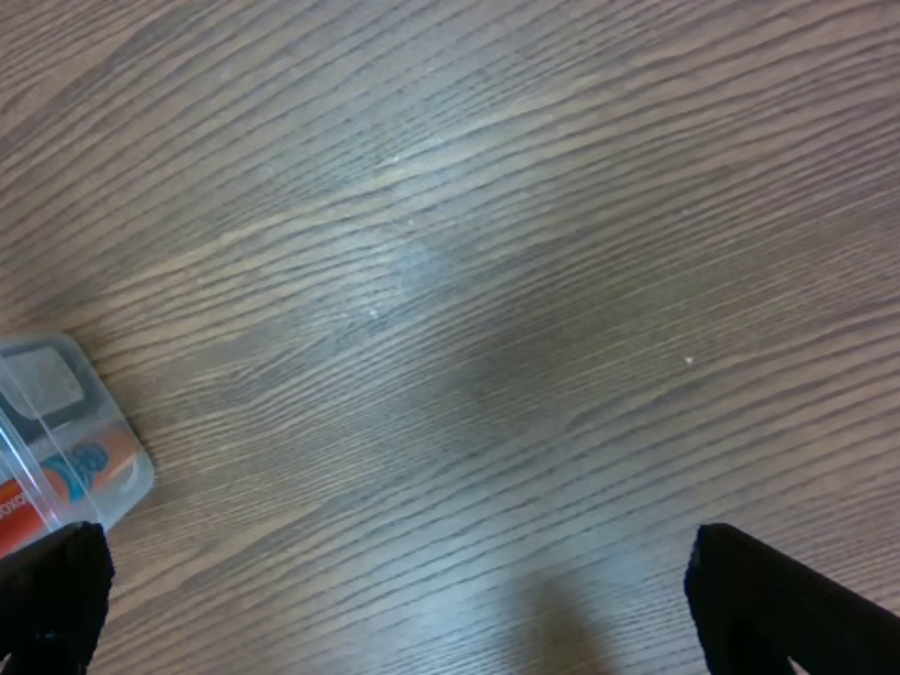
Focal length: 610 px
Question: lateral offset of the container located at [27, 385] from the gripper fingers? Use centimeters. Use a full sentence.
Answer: The sideways correction needed to align the end effector with the container located at [27, 385] is 18.2 cm to the left.

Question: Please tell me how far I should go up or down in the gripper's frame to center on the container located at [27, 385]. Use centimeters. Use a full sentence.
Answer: In the gripper's own frame, the vertical correction needed to align with the container located at [27, 385] is 7.7 cm down.

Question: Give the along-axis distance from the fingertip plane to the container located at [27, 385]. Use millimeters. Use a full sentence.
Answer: The fingertips would draw level with the container located at [27, 385] after a forward move of 191 mm.

